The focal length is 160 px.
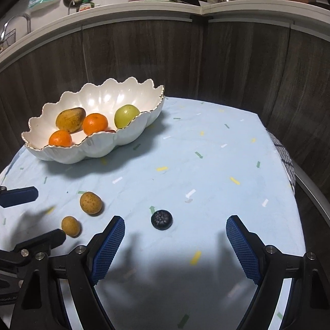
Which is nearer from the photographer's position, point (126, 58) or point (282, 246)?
point (282, 246)

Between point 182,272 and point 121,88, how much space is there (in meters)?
0.384

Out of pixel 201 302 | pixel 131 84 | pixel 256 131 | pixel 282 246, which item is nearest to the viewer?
pixel 201 302

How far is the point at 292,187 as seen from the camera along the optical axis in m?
0.176

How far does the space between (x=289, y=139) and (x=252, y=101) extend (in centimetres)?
15.4

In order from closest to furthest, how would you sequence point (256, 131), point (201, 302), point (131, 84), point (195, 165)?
point (201, 302), point (195, 165), point (256, 131), point (131, 84)

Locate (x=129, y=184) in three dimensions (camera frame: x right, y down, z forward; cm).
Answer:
(-4.5, 2.4, 19.5)

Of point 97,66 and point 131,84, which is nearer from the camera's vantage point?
point 131,84

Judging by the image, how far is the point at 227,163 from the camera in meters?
0.213

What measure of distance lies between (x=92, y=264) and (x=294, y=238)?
0.194 meters

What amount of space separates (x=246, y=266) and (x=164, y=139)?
0.734 ft

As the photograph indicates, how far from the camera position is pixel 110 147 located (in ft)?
0.632

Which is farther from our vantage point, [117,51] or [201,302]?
[117,51]

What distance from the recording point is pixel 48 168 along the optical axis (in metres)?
0.222

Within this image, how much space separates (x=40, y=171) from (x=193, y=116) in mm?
323

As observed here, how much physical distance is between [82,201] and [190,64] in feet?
2.036

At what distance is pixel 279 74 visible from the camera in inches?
9.60

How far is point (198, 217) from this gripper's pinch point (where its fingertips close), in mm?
41

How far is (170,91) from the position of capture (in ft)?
1.968

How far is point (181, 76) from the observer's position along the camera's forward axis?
0.563 m

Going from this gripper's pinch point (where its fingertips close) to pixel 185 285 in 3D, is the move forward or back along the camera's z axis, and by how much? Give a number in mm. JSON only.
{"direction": "back", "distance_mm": 21}

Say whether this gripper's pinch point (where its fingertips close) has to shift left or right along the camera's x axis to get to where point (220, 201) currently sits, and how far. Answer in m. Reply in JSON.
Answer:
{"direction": "right", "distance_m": 0.054}

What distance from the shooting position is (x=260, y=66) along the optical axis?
0.940 ft

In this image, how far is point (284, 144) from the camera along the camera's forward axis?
0.299 m

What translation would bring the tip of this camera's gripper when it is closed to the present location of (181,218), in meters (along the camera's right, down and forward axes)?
(0.009, 0.011, 0.031)

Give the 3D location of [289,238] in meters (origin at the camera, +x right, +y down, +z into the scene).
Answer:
(0.138, 0.080, 0.118)

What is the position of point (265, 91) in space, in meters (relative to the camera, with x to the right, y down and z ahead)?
(0.253, -0.194, 0.307)
